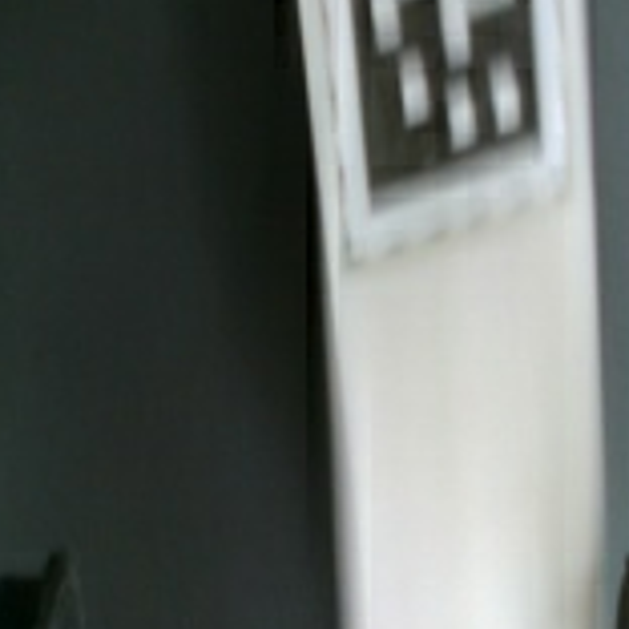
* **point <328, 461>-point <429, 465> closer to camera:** point <429, 465>
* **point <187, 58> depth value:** 9.8cm
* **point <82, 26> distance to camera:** 9.7cm
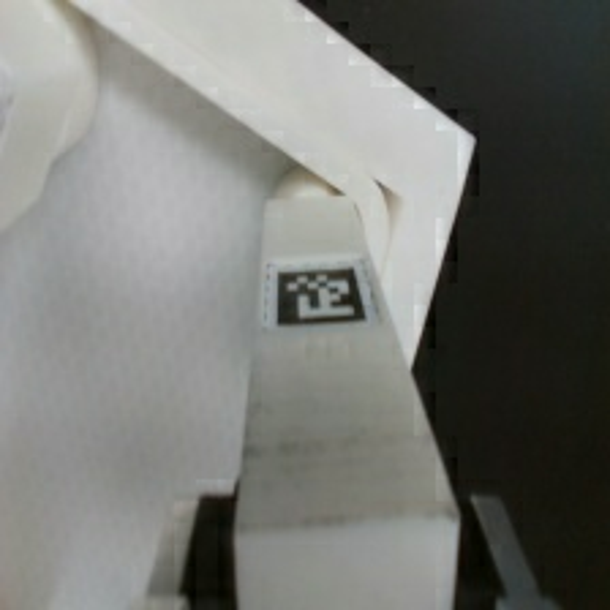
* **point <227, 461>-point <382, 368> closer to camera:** point <382, 368>
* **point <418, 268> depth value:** 16.5cm
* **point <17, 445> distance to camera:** 19.2cm
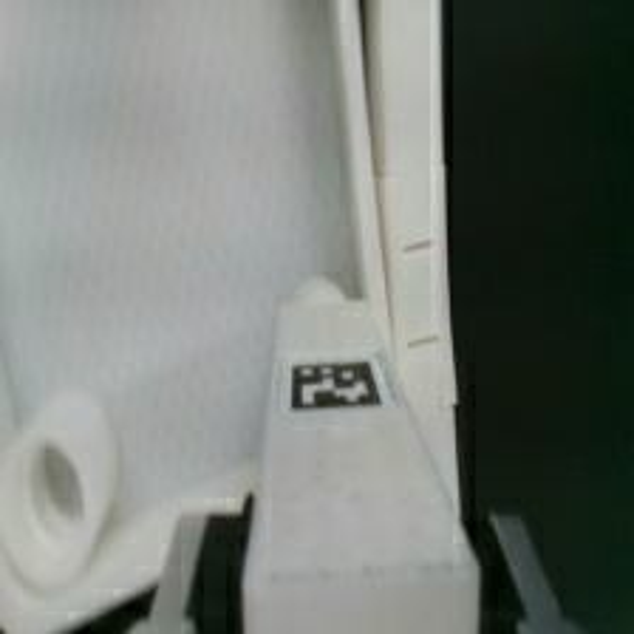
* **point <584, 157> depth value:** 19.2cm
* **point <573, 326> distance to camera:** 20.0cm
